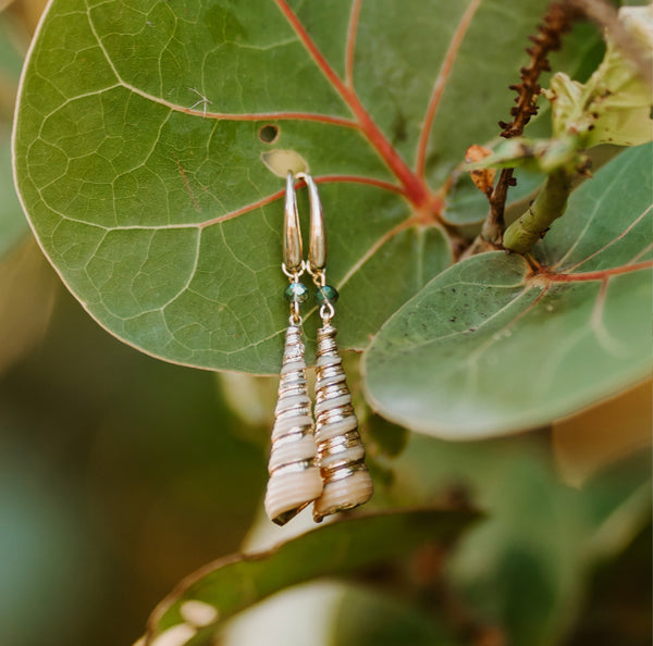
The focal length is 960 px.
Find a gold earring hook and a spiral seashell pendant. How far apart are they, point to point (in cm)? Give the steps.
Gold earring hook: pixel (292, 231), depth ~ 18.3 cm
Spiral seashell pendant: pixel (337, 422), depth ~ 17.4 cm
Offset across the image ~ 3.7 cm
Depth offset = 18.3 - 17.4 = 0.9 cm
Total distance = sqrt(offset across the image**2 + depth offset**2) = sqrt(3.7**2 + 0.9**2) = 3.8 cm
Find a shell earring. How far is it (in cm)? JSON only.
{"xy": [292, 394], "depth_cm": 17.4}
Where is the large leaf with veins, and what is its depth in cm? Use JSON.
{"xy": [529, 321], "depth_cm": 16.2}
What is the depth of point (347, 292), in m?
0.197
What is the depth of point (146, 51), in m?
0.175
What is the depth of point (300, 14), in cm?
18.9
